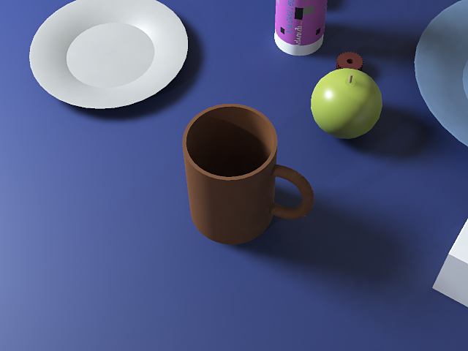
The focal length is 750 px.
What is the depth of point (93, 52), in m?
0.778
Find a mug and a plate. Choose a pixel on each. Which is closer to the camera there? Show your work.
Mug: pixel (234, 154), depth ~ 66.5 cm
Plate: pixel (108, 52), depth ~ 77.8 cm
Compare the depths: 66.5 < 77.8
Closer: mug
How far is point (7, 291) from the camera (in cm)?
63.1
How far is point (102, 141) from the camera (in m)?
0.718
